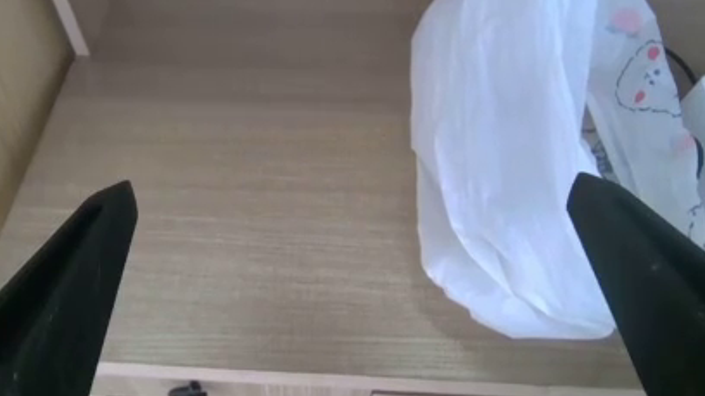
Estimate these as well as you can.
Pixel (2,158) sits 46.8 centimetres from the camera.
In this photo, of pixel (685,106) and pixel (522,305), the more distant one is pixel (685,106).
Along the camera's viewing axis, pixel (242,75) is 55.3 centimetres out.
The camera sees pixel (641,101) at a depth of 49.3 centimetres.
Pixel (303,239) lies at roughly 44.6 centimetres from the camera.
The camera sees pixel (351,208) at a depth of 47.0 centimetres.
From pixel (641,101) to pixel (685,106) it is 5.0 centimetres.
